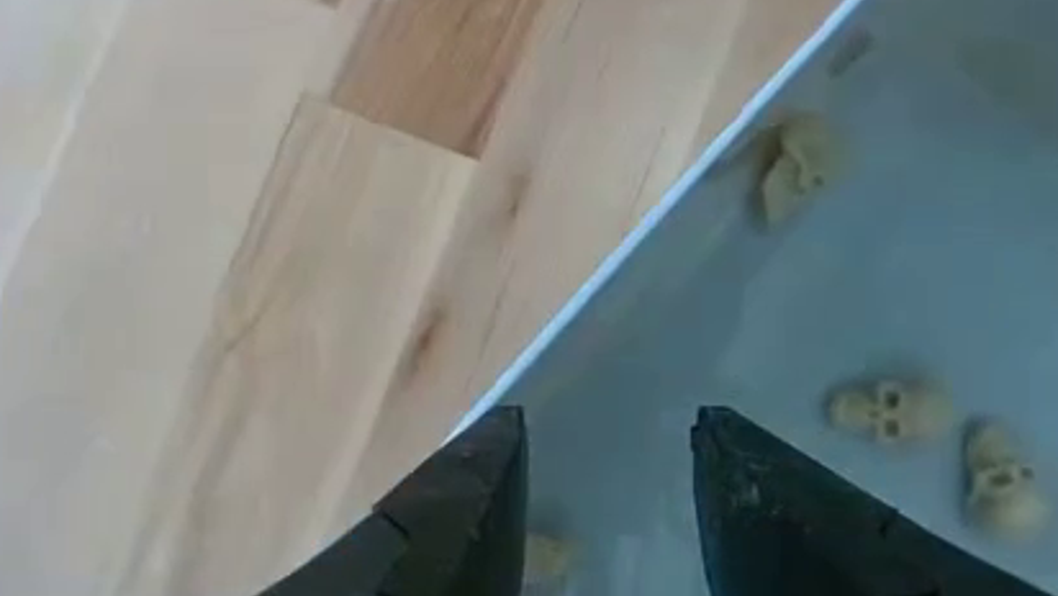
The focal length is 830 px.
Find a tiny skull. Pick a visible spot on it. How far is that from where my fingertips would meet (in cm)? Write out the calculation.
Where the fingertips would meet: pixel (619, 450), depth ≈ 11.0 cm
Tiny skull: pixel (892, 412), depth ≈ 18.5 cm
Forward = object depth - fingertip depth = 18.5 - 11.0 = 7.5 cm
Right of the fingertips ≈ 6.8 cm
Down from the fingertips ≈ 0.5 cm
Total distance = √(forward² + right² + down²) = √(7.5² + 6.8² + 0.5²) = 10.1 cm
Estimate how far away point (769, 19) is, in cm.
19.3
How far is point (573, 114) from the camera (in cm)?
19.2
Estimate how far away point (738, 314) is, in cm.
18.7
